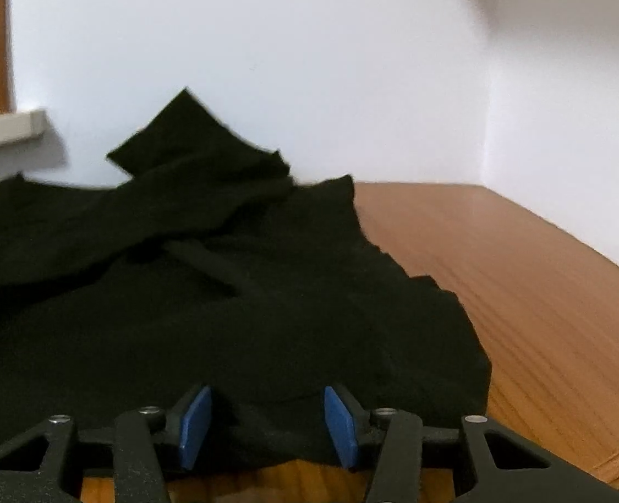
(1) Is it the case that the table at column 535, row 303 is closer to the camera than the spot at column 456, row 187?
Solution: yes
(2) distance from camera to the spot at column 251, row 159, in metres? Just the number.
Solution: 0.395
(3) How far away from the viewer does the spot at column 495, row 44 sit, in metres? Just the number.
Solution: 0.465
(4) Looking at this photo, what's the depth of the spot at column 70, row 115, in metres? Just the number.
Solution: 0.359
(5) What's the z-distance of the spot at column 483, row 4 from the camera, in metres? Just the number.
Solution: 0.438
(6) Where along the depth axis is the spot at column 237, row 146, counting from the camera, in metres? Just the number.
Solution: 0.399
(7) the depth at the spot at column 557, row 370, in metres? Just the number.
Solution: 0.193
